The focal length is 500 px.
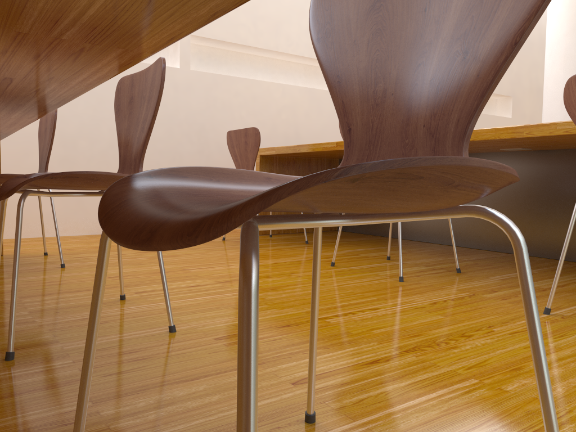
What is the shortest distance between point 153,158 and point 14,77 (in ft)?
9.16

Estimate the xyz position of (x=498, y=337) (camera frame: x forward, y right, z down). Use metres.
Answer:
(1.24, 0.52, 0.30)

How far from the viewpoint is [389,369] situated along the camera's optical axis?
1.02 metres

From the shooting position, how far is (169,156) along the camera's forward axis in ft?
12.1

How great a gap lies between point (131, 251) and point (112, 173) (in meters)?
1.58

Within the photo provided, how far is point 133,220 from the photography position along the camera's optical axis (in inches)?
16.1

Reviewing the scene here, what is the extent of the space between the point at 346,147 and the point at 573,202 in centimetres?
226

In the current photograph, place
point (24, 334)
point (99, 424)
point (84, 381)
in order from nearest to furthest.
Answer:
point (84, 381)
point (99, 424)
point (24, 334)

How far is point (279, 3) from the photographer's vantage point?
416 cm

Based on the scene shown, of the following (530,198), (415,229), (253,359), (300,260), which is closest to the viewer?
(253,359)

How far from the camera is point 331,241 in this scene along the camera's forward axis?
323 centimetres

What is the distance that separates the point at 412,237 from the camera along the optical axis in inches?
130

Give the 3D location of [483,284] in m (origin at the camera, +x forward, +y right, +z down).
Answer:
(1.88, 0.74, 0.26)

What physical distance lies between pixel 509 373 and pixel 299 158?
9.12 feet

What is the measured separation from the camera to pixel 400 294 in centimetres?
170

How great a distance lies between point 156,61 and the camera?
4.17 feet

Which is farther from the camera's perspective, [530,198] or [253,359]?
[530,198]

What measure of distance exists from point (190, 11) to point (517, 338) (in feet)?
3.61

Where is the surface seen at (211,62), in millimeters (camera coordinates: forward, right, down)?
(4074, -627, -1256)

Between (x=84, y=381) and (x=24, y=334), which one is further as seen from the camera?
(x=24, y=334)

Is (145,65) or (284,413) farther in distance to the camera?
(145,65)

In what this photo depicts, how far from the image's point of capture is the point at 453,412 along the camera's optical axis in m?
0.83

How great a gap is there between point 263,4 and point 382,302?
3.23 meters
